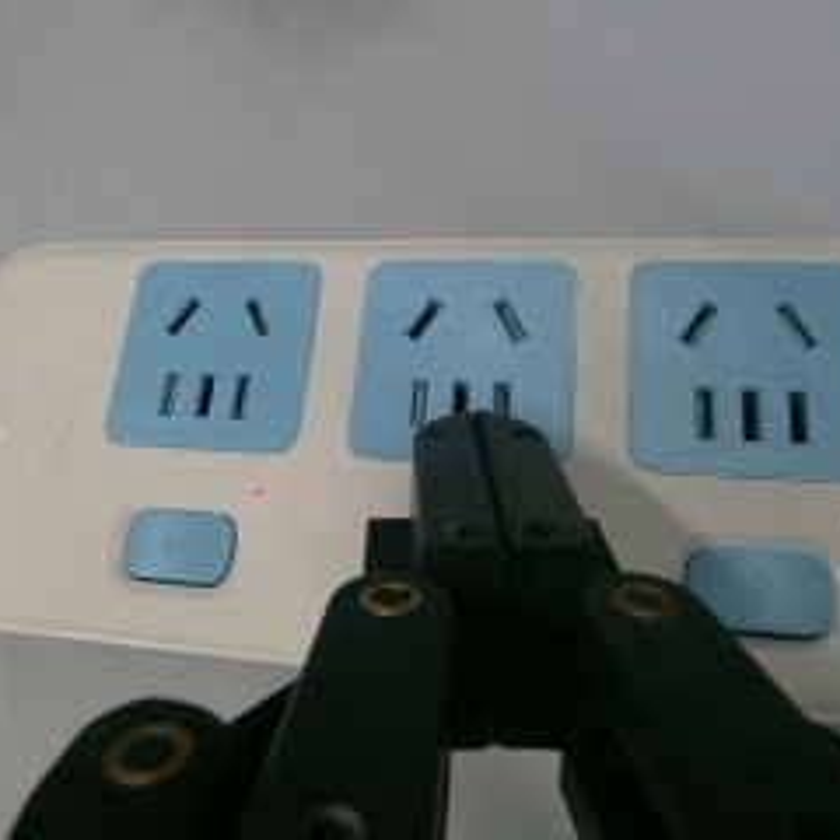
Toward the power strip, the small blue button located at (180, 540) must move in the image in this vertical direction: up.
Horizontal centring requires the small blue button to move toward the right.
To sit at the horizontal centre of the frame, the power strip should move right.
